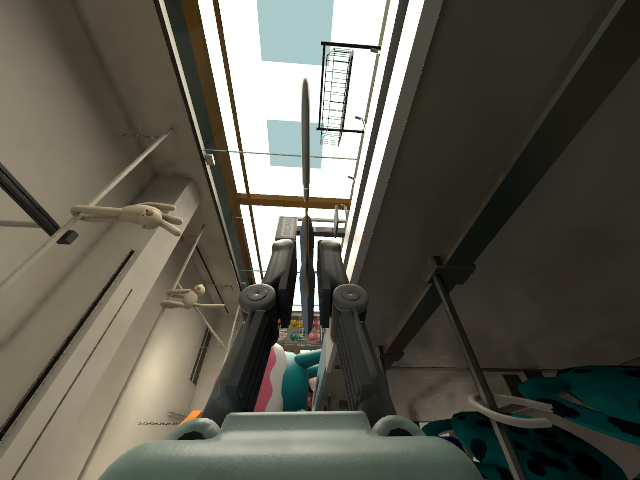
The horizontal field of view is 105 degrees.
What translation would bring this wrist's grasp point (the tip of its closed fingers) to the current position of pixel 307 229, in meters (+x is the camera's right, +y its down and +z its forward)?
(0.001, -0.023, -0.008)

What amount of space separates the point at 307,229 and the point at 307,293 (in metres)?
0.056

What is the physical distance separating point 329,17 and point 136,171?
4281mm

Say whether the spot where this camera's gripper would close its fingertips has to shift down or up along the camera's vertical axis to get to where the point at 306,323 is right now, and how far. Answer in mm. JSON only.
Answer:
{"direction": "down", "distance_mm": 64}

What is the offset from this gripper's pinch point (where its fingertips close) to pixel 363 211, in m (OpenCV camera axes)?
(0.061, -0.053, 0.167)

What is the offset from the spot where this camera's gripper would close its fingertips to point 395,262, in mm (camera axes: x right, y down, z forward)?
(114, 14, 211)

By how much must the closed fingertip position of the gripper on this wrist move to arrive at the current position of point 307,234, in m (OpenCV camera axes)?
(0.001, -0.020, -0.010)

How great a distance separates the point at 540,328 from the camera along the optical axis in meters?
0.498

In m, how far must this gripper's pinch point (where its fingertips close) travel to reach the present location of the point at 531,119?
0.164

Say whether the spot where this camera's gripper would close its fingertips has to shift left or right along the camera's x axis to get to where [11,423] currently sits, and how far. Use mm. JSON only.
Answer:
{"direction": "left", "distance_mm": 1325}

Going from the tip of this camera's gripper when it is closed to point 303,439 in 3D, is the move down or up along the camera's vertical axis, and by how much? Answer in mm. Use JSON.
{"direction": "down", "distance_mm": 22}

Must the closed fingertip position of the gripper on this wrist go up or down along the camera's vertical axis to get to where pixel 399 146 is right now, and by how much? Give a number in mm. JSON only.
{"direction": "up", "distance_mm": 104}

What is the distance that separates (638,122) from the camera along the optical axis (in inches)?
8.35

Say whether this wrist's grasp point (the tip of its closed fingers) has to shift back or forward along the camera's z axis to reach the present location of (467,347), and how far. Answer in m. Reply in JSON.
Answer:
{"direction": "forward", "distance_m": 0.059}

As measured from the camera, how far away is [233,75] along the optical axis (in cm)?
495.1

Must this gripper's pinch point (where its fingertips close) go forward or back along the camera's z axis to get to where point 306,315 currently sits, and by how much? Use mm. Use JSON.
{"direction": "forward", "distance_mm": 82}

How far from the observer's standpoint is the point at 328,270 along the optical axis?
0.115 meters

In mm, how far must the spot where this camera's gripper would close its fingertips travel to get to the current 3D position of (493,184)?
151

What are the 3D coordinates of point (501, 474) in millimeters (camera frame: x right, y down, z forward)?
(206, 266, 277)

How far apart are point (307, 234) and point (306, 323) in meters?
0.140
